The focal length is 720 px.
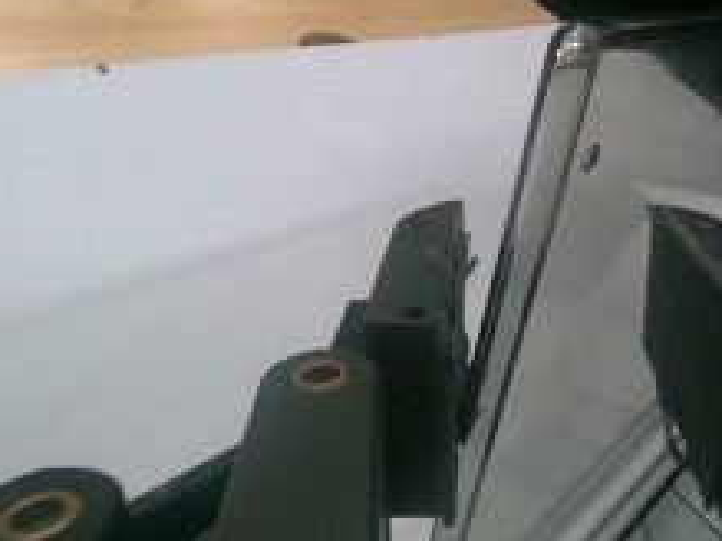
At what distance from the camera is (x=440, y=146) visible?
1.156 ft

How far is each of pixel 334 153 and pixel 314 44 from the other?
0.425 feet

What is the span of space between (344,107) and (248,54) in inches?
2.10

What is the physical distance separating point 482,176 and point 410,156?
37 mm

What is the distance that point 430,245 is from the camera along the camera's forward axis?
9.6 cm

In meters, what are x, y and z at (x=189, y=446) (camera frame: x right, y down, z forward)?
(-0.046, 0.048, 0.208)

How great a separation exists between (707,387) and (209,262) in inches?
7.91

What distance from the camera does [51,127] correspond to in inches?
11.26

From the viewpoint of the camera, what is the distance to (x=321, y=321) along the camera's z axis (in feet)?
0.83

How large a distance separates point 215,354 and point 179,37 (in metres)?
0.22

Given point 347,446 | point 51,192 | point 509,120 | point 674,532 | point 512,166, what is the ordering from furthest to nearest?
1. point 509,120
2. point 512,166
3. point 51,192
4. point 674,532
5. point 347,446

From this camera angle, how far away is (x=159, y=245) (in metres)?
0.26

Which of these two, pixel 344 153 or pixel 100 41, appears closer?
pixel 344 153

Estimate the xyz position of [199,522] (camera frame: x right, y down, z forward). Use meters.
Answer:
(-0.015, 0.024, 0.071)

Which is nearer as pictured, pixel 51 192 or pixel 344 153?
pixel 51 192

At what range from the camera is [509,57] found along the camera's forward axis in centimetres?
44.9

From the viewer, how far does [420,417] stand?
8.1 cm

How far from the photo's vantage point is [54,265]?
24.1 cm

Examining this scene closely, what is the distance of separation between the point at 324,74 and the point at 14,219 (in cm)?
17.1

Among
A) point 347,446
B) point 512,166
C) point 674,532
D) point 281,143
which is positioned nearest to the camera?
point 347,446

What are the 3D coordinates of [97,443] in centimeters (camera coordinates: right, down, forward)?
(-6.8, 4.5, 20.3)

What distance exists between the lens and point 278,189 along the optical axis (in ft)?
0.97

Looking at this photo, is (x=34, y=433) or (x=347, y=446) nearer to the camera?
(x=347, y=446)
